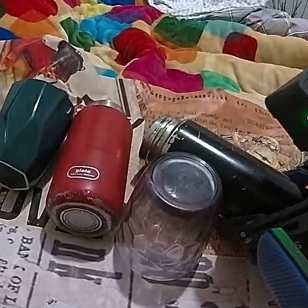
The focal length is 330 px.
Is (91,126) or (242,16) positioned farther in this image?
(242,16)

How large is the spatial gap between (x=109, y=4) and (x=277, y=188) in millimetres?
821

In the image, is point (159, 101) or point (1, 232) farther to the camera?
point (159, 101)

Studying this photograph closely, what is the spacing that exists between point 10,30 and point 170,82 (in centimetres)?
32.9

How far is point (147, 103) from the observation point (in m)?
0.544

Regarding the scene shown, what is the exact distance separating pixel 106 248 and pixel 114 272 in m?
0.023

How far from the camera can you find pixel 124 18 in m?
0.774

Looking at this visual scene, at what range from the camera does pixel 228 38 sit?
2.490 ft

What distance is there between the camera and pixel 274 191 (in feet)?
0.800

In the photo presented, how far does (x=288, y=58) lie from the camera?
70.9cm

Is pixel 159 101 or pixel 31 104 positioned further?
pixel 159 101

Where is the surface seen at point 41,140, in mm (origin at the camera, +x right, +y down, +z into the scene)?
(-95, -11, 265)

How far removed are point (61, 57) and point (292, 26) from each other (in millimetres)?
616

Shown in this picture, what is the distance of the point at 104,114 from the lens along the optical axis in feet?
0.947

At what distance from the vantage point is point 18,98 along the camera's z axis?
27.3cm

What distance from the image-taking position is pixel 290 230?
192mm

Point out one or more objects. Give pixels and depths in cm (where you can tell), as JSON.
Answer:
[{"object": "dark green cup", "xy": [25, 136], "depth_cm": 25.7}, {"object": "newspaper-print cloth", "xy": [35, 306], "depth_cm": 21.0}, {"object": "colourful quilt", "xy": [99, 9], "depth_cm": 82.3}, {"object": "red flask", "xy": [91, 168], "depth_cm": 24.0}, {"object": "clear glass cup", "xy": [168, 215]}]

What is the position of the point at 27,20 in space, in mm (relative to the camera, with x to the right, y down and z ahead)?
(-249, -268, 579)
